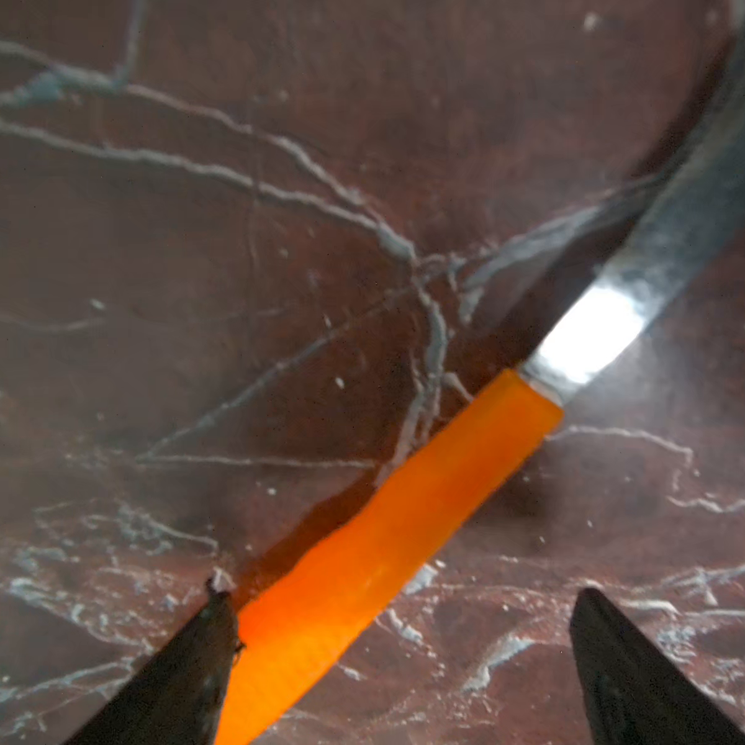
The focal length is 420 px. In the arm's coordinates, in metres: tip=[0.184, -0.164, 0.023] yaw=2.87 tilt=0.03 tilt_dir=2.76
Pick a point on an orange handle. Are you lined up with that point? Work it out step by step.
Orange handle: at (308, 616)
Going straight down, the gripper lands at: (403, 559)
Error right in the picture ≈ -0.020 m
Error up in the picture ≈ 0.005 m, after correcting for the viewing angle (in raw pixels, the point is below the landing spot)
Picture right, in the arm's axes = (cos(yaw), sin(yaw)) = (cos(2.87), sin(2.87)) = (-0.963, 0.268)
Picture up, in the arm's axes = (-sin(yaw), cos(yaw)) = (-0.268, -0.963)
Move = error right * picture right + error up * picture up = -0.020 * (-0.963, 0.268) + 0.005 * (-0.268, -0.963) = (0.018, -0.010) m
Target = tip + move = (0.184, -0.164) + (0.018, -0.010) = (0.202, -0.174) m
Distance to move = sqrt(0.018^2 + (-0.010)^2) = 0.021 m
Lined up (within 0.02 m)? 0.021 >= 0.02, so no
